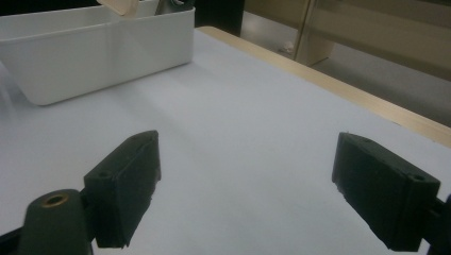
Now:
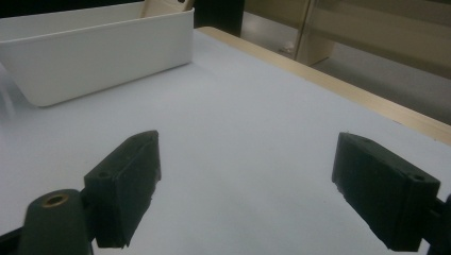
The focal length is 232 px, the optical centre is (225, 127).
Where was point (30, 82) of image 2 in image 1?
[30, 81]
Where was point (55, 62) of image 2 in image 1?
[55, 60]
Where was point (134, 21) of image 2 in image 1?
[135, 21]
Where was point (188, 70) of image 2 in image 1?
[188, 70]
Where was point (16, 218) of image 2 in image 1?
[16, 218]
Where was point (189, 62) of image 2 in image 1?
[190, 61]
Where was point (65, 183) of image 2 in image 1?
[65, 182]
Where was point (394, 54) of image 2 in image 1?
[393, 55]
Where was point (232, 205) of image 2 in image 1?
[232, 205]
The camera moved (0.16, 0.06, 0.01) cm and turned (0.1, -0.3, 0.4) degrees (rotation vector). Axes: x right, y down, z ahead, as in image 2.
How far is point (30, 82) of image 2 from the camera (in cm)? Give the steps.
Match in image 1: (30, 81)
Lens distortion: small
Corrected for the turn = (30, 81) rotated by (-0.1, 0.3, -0.4) degrees = (32, 83)
Shift in x = 32 − 30 = 2 px, too small to triangulate
Estimated depth ≈ 29.0 cm
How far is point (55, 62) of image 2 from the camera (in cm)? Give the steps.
Match in image 1: (55, 60)
Lens distortion: small
Corrected for the turn = (55, 60) rotated by (-0.1, 0.3, -0.4) degrees = (56, 62)
Shift in x = 56 − 55 = 1 px, too small to triangulate
Estimated depth ≈ 29.3 cm
